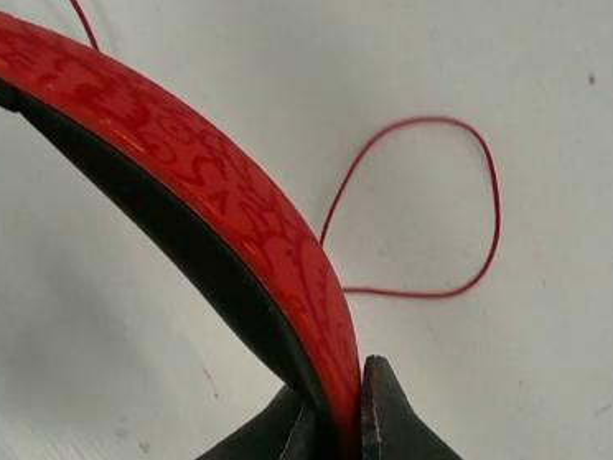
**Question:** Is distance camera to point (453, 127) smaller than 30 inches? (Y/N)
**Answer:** Y

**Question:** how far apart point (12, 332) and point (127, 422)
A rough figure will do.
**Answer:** Approximately 3 inches.

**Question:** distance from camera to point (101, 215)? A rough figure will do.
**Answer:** 15 inches.

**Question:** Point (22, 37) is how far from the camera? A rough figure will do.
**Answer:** I'd estimate 4 inches.

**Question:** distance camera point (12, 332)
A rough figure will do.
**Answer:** It's 14 inches away.

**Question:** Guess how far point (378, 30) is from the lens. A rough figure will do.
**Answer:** I'd estimate 17 inches.

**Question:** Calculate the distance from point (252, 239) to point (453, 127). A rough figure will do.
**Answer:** My estimate is 14 inches.

